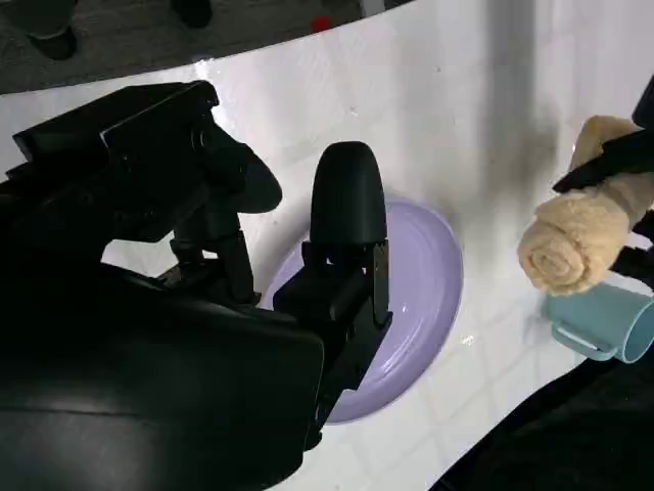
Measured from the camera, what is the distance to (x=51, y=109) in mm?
214

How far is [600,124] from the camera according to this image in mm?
299

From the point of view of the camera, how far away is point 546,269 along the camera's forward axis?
1.013 feet

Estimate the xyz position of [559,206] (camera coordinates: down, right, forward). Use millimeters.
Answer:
(-28, 171, 292)

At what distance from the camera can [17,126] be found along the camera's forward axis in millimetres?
209

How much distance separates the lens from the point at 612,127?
291 millimetres

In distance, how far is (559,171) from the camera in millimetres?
429

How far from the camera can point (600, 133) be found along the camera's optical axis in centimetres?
29.6

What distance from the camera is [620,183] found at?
0.28 m

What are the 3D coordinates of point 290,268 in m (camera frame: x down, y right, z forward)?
(0.018, -0.027, 0.292)

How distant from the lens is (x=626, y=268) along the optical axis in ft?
1.07
